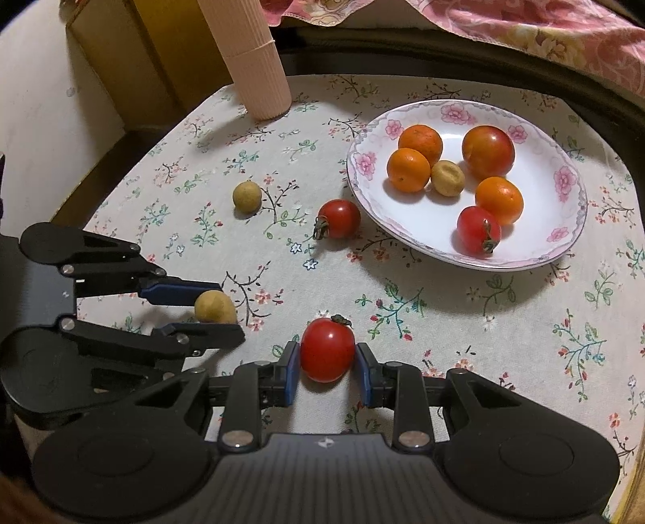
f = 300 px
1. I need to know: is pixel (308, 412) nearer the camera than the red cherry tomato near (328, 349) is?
no
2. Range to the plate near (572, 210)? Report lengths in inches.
About 5.9 inches.
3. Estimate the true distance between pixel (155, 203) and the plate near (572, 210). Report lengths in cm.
It's about 37.9 centimeters.
